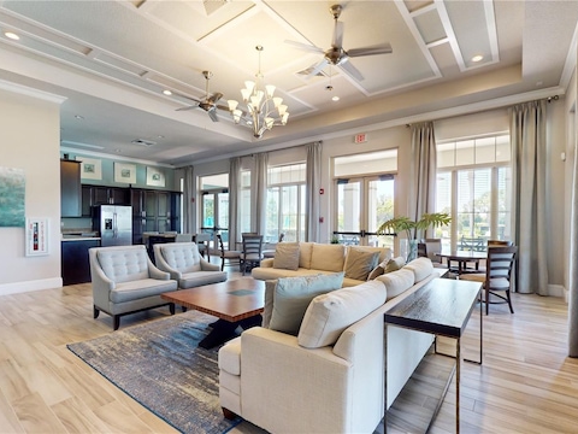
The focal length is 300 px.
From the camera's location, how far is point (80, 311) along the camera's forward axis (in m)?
4.40

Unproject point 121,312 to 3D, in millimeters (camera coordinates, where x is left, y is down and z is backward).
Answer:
(1934, 1118, -3685)

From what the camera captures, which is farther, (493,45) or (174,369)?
(493,45)

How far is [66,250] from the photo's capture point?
6.25 m

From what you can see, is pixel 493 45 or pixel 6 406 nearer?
pixel 6 406

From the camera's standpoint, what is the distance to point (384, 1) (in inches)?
124

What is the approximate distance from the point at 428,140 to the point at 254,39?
144 inches

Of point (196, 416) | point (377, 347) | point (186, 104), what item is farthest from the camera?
point (186, 104)

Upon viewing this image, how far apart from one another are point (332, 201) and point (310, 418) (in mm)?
5933

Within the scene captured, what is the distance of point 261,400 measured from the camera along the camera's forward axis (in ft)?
5.64

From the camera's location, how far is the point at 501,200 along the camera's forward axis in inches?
199

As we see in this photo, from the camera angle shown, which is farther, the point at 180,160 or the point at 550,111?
the point at 180,160

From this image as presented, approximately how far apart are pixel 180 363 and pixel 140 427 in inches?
31.6

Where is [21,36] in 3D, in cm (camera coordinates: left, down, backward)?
(345, -235, -422)

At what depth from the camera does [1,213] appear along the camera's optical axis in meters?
5.36

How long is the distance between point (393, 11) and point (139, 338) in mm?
4525

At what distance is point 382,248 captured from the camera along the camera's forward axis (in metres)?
4.38

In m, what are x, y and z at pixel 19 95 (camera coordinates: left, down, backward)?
(4.46, -2.03, -5.43)

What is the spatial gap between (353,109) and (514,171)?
10.5 feet

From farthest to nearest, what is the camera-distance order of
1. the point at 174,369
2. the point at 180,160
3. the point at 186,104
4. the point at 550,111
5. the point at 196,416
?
1. the point at 180,160
2. the point at 186,104
3. the point at 550,111
4. the point at 174,369
5. the point at 196,416

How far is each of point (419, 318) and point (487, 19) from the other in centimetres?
369

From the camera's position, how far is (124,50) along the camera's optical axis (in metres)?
4.37

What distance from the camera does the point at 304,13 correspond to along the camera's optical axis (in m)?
3.36
